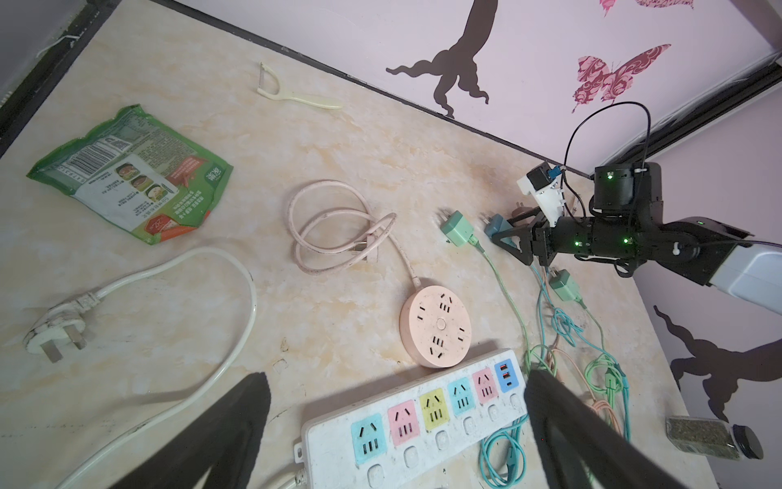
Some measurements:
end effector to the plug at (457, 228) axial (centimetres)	35.5
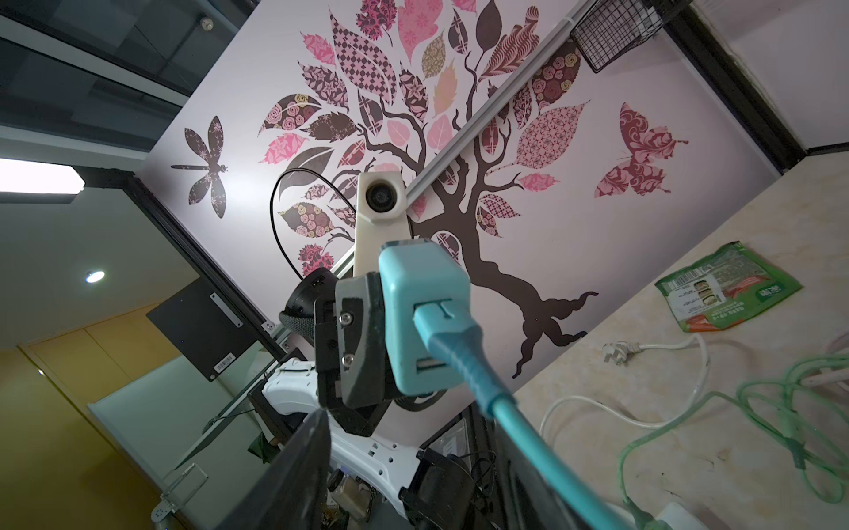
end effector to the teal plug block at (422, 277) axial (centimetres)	1.3
